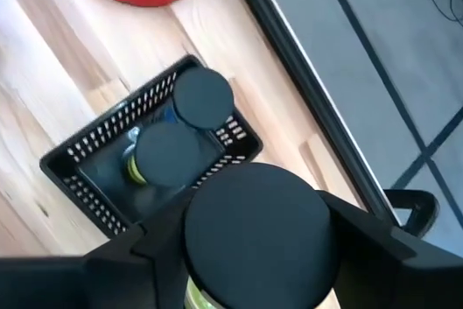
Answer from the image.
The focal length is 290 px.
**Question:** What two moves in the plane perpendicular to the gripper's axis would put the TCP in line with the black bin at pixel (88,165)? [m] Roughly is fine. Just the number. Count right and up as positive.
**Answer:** (-0.14, -0.05)

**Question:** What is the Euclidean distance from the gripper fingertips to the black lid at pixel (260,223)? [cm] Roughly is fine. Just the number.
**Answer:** 3

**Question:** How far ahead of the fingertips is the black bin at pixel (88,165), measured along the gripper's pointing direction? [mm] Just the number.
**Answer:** 143

